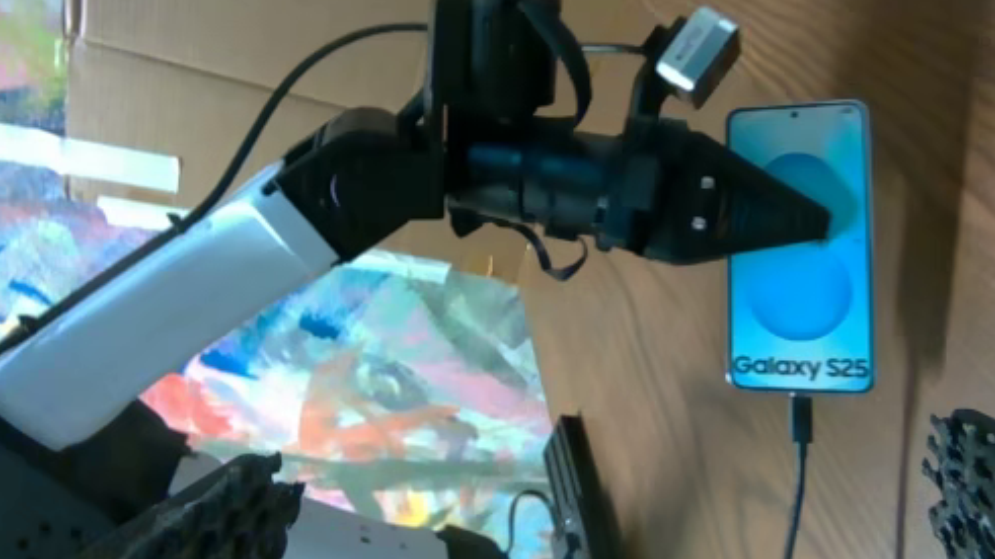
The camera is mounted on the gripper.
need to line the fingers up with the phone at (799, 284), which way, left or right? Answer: Right.
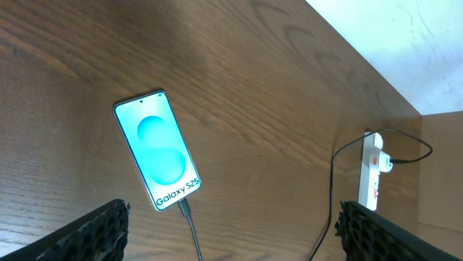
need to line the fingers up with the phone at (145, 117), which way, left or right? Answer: Left.
